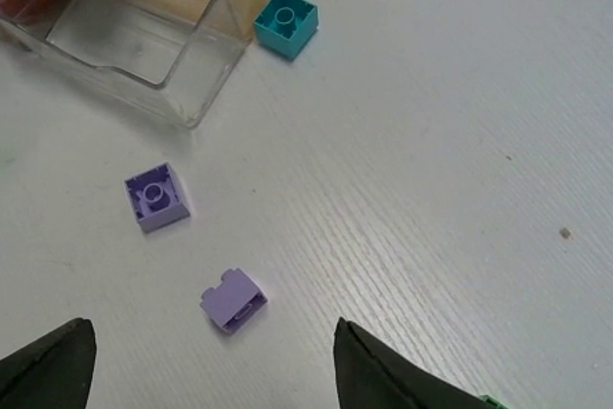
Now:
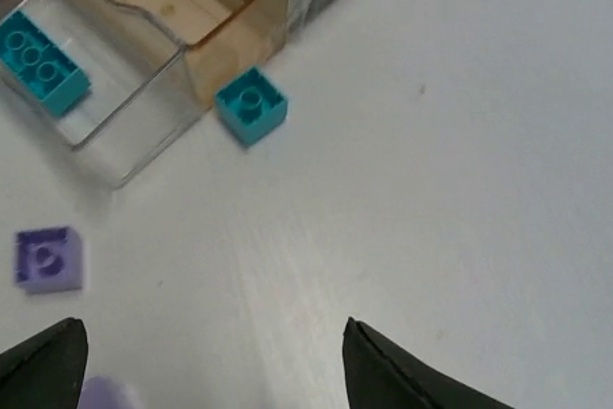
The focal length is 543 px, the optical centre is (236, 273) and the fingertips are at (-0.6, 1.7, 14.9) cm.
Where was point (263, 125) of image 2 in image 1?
[301, 35]
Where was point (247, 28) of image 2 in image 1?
out of view
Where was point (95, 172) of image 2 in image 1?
[171, 120]
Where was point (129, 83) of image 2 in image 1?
[176, 42]
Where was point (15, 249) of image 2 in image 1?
[128, 194]
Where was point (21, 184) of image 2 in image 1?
[112, 149]
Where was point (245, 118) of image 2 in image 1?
[285, 32]
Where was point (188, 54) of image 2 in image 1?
out of view
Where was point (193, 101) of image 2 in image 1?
[235, 37]
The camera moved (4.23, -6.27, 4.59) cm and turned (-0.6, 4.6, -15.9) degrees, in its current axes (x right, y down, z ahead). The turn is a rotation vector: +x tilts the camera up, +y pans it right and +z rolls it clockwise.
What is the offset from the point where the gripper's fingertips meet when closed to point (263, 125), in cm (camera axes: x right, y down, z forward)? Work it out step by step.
Match in image 1: (301, 35)
Lens distortion: small
With the camera's turn undone = (301, 35) rotated by (0.6, -4.6, 15.9) degrees = (321, 52)
Shift in y = 52 - 125 = -73 px
Pixels from centre = 52 - 273 = -221 px
Depth = (focal length * move down - pixels from centre * move ahead) / shift = (543 * (-6.27) - (-221) * 4.59) / (-73) = (-3404.61 - (-1014.39)) / (-73) = -2390.22 / (-73) = 32.7 cm
Right of the camera = (x - centre x) * depth / focal length = (263 - 236) * 32.7 / 543 = 1.6 cm
Down from the camera = (y - centre y) * depth / focal length = (125 - 273) * 32.7 / 543 = -8.9 cm
From the fingertips = (right, down, depth) - fingertips = (1.6, -8.9, 32.7) - (-0.6, 1.7, 14.9) = (2.2, -10.6, 17.8) cm
If I closed now, would that point be between the fingertips? no
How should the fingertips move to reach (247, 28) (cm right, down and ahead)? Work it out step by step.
Match in image 1: out of view, so can't triangulate
Depth by eye ≈ 29.7 cm
Right of the camera = (x - centre x) * depth / focal length = (247 - 236) * 29.7 / 543 = 0.6 cm
Down from the camera = (y - centre y) * depth / focal length = (28 - 273) * 29.7 / 543 = -13.4 cm
From the fingertips = (right, down, depth) - fingertips = (0.6, -13.4, 29.7) - (-0.6, 1.7, 14.9) = (1.2, -15.1, 14.8) cm
If I closed now, would that point be between the fingertips? no
